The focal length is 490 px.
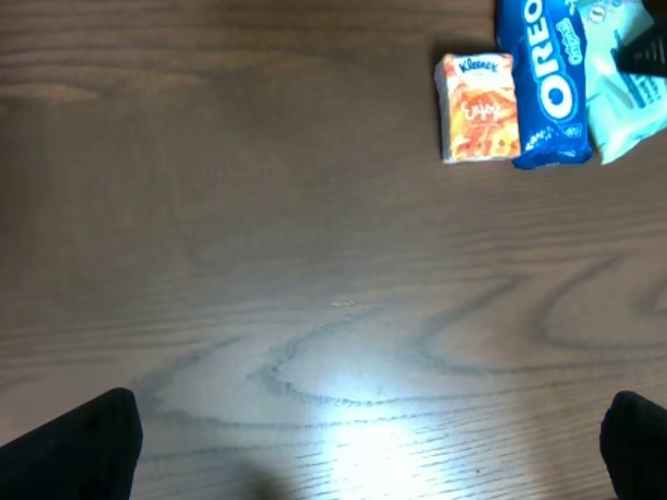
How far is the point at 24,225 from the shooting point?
348mm

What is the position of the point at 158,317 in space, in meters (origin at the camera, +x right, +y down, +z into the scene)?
(-0.124, 0.048, 0.357)

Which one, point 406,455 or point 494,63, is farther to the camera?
point 406,455

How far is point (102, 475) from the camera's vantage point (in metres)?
0.088

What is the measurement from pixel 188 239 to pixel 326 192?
4.09 inches

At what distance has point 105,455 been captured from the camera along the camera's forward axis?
8.8cm

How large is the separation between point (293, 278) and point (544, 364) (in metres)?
0.209

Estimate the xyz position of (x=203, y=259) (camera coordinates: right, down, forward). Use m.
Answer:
(-0.092, 0.006, 0.356)

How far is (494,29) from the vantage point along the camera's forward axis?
1.179 feet

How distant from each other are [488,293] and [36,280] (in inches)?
12.83

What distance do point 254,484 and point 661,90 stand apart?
1.359 ft

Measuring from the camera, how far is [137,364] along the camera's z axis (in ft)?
1.173

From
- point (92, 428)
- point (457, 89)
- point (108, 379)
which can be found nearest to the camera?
point (92, 428)

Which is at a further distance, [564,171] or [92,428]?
[564,171]

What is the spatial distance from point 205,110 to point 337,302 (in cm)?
16.7

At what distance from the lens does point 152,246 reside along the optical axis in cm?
35.4

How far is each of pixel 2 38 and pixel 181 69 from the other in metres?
0.117

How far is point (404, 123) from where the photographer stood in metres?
0.359

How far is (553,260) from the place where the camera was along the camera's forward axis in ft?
1.222

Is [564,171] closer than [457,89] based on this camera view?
No

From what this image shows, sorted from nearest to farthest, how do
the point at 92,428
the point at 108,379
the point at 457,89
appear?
the point at 92,428 < the point at 457,89 < the point at 108,379

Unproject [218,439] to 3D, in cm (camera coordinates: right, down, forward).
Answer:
(-8.4, 13.8, 36.4)

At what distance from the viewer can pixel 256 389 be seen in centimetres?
36.4
